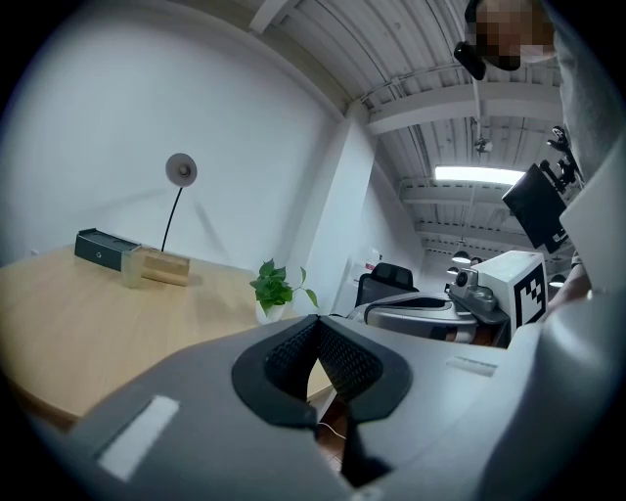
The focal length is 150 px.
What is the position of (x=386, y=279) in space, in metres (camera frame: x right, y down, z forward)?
(0.565, 0.270, 1.104)

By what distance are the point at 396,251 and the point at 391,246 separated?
363mm

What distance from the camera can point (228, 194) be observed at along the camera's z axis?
888 millimetres

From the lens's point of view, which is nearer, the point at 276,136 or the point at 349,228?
the point at 276,136

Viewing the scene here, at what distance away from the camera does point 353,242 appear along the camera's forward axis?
75.54 inches

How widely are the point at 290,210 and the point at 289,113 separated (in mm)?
898

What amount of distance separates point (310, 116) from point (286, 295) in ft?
5.34

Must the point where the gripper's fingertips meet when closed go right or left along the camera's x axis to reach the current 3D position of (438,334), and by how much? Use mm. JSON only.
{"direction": "right", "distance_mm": 92}

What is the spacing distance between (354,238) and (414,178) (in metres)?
1.87

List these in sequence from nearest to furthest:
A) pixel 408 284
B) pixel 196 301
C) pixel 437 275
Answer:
pixel 196 301 → pixel 408 284 → pixel 437 275

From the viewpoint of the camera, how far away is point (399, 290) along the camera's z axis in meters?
1.03

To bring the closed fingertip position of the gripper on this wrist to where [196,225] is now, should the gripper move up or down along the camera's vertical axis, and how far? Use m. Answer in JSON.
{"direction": "up", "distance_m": 0.181}

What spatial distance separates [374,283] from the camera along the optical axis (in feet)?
3.76

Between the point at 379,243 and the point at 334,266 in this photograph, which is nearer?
the point at 334,266

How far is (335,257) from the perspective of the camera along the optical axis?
1315 millimetres

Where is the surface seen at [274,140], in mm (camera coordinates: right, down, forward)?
(-339, -853, 1025)

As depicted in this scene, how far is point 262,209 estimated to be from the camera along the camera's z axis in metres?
1.07

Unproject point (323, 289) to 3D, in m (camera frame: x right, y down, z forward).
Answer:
(0.062, 0.381, 1.264)

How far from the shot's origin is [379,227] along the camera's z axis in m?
2.33

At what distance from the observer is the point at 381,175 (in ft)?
7.00

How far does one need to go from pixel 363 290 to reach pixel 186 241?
1338 mm

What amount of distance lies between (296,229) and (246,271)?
55.0cm

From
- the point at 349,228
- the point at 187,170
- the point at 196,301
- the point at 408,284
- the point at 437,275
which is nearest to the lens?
the point at 196,301

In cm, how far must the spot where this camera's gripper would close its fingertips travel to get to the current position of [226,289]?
62.7

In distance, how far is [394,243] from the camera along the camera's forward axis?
2.90 metres

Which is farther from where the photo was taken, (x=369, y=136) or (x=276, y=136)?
(x=369, y=136)

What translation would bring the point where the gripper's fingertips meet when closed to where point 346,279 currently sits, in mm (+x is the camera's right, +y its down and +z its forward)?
(343, 333, 1545)
